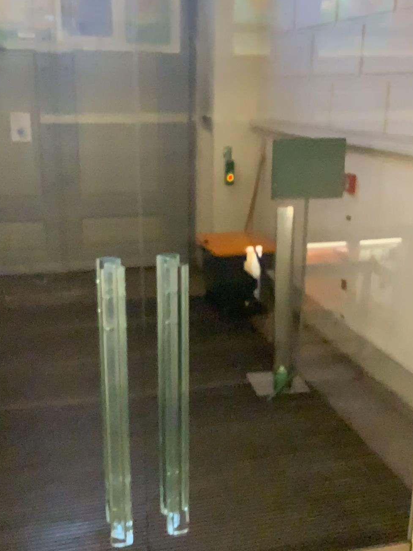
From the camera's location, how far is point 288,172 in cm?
465

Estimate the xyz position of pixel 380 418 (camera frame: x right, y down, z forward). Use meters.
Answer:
(1.16, 0.96, 4.53)

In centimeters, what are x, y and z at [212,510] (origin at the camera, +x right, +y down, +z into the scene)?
(3, 124, 356)

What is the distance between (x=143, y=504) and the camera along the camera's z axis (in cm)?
280

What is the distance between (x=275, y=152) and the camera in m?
4.71

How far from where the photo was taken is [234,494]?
371 centimetres

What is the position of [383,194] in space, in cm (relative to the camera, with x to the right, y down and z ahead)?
(125, -57, 480)

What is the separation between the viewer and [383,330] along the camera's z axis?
4855 mm

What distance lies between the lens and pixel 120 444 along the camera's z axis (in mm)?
2682

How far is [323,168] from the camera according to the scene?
4580 mm

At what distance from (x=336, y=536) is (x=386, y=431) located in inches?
45.3

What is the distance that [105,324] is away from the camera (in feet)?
8.56

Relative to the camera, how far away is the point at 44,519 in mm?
3478
